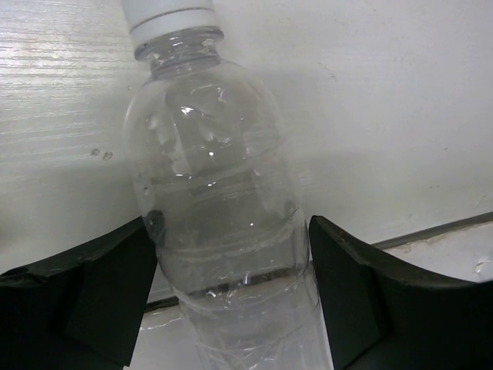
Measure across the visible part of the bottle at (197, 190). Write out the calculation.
True size ≈ 8.0 cm
Opposite edges: (139, 205), (288, 169)
Size in pixels = √((288 − 139)² + (205 − 169)²) = 153 px
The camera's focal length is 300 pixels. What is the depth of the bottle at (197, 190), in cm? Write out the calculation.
Distance from the camera = focal length × true size ÷ size in pixels = 300 × 8.0 ÷ 153 = 15.7 cm
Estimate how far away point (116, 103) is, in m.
0.131
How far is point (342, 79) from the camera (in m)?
0.168
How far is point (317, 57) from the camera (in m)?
0.159
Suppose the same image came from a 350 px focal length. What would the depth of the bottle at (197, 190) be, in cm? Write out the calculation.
Distance from the camera = focal length × true size ÷ size in pixels = 350 × 8.0 ÷ 153 = 18.3 cm
